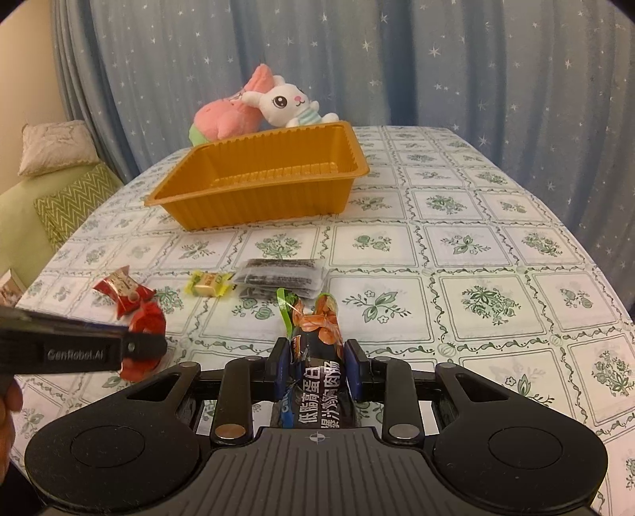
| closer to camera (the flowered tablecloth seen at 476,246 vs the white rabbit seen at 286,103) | the flowered tablecloth |
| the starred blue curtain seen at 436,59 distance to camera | 59.0 centimetres |
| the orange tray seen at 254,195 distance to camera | 32.2 centimetres |
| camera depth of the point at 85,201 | 97.3 centimetres |
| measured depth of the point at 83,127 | 101.3 centimetres |
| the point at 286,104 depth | 52.2 centimetres |
